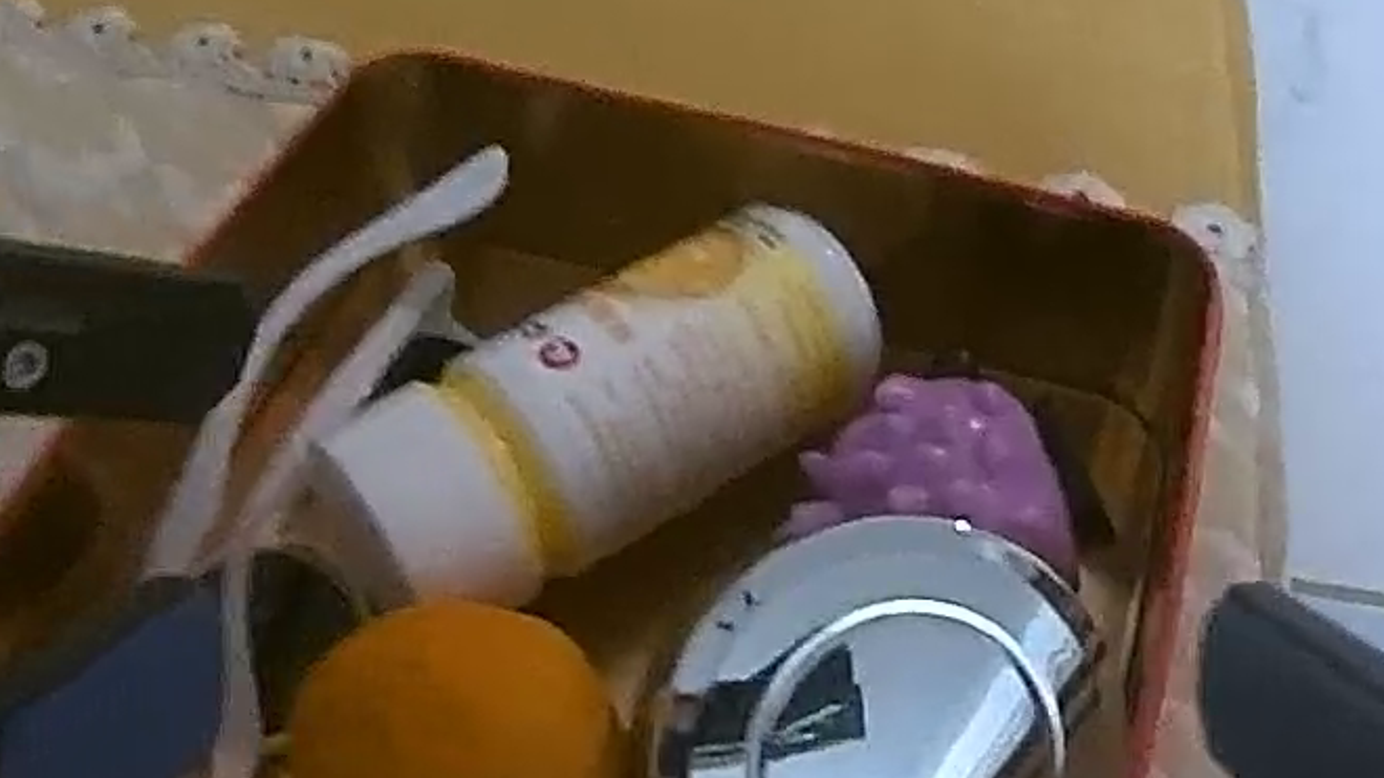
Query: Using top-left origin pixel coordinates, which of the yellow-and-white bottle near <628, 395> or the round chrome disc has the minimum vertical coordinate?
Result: the yellow-and-white bottle
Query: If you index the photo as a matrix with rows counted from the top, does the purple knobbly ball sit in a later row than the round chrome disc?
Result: no
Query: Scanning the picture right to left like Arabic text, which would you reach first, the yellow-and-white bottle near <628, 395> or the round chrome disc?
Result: the round chrome disc
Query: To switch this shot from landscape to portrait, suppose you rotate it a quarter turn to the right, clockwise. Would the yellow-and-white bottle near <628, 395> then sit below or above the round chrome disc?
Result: above
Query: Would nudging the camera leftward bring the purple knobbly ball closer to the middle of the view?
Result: no
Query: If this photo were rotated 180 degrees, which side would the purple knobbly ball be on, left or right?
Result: left
